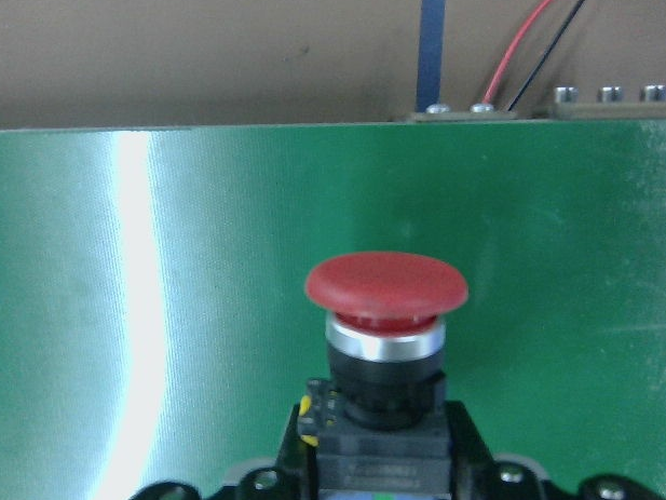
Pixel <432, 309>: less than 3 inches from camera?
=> No
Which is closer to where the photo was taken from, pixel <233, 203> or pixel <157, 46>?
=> Pixel <233, 203>
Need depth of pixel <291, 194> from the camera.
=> Around 6.7 inches
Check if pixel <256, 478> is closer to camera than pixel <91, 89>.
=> Yes
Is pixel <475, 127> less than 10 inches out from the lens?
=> Yes
